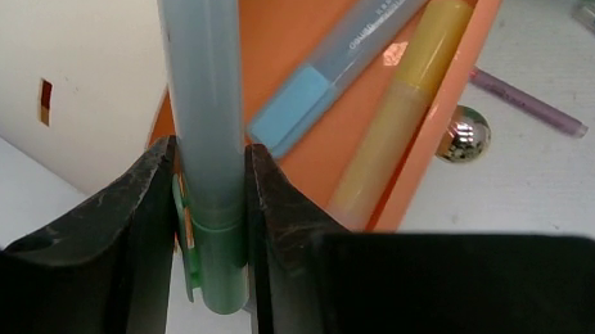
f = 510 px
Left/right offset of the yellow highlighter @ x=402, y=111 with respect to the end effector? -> 7.3 cm to the right.
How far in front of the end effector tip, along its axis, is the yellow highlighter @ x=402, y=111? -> Around 4.1 cm.
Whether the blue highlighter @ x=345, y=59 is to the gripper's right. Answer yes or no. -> Yes.
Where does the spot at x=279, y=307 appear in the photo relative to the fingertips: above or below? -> Below.
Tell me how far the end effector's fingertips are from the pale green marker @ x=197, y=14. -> Around 6.1 cm.
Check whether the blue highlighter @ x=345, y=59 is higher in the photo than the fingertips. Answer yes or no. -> Yes.
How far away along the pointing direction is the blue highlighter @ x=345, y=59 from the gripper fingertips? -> Around 7.2 cm.
